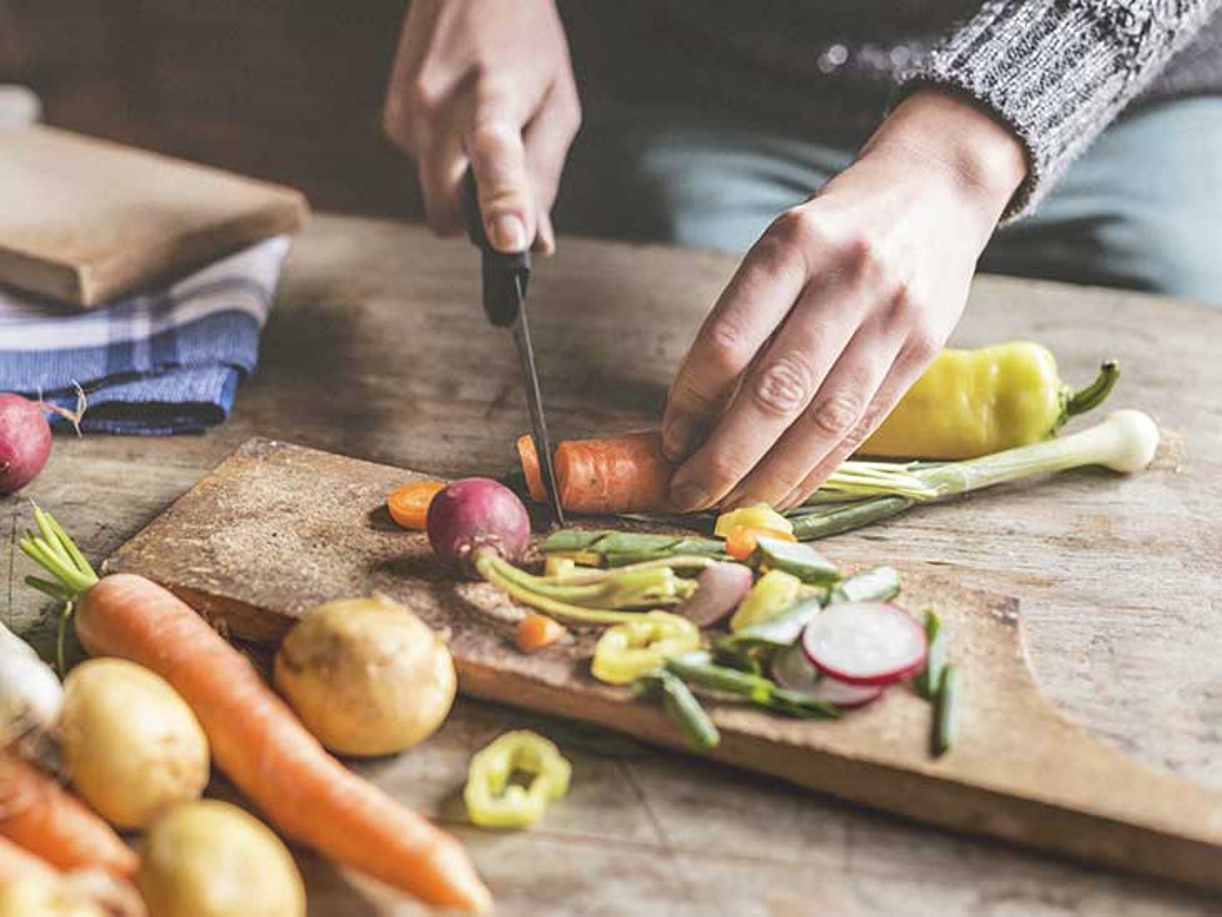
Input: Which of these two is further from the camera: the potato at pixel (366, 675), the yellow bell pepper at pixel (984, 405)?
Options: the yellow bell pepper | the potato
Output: the yellow bell pepper
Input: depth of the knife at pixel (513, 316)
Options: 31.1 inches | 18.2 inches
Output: 31.1 inches
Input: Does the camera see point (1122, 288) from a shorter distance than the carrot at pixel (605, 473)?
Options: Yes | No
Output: No
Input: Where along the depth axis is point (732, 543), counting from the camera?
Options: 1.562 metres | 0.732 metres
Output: 0.732 metres
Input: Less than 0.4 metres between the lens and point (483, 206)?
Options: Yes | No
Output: No
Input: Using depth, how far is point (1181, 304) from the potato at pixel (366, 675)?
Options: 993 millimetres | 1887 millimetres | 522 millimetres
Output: 522 millimetres
